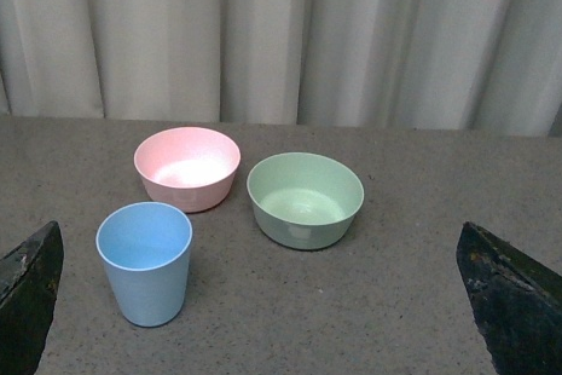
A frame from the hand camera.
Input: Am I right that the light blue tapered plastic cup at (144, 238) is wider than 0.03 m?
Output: Yep
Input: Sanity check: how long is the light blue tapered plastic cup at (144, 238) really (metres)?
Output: 0.100 m
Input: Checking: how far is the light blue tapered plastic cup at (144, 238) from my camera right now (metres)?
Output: 0.428 m
